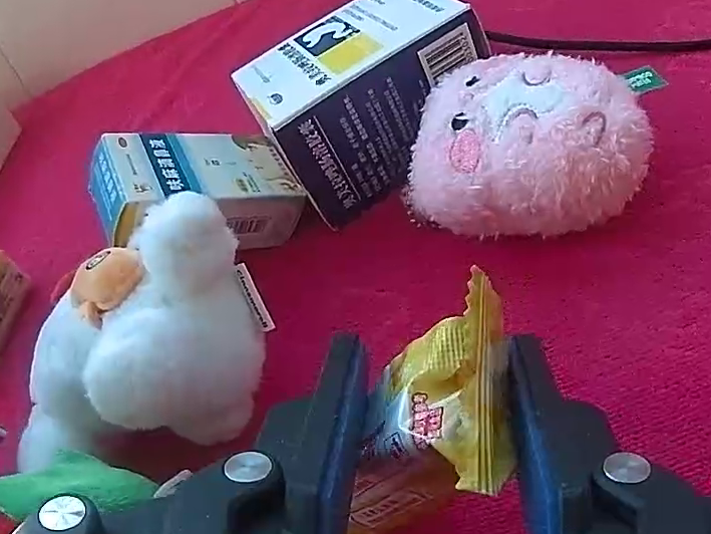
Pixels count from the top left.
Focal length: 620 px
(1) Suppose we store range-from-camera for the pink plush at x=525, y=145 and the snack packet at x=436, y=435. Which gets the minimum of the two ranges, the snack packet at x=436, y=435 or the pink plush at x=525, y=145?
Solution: the snack packet
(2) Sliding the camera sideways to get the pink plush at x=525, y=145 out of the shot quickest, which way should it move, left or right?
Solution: left
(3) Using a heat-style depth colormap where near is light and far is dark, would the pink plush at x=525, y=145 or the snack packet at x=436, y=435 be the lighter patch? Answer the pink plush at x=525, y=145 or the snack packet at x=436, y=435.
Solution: the snack packet
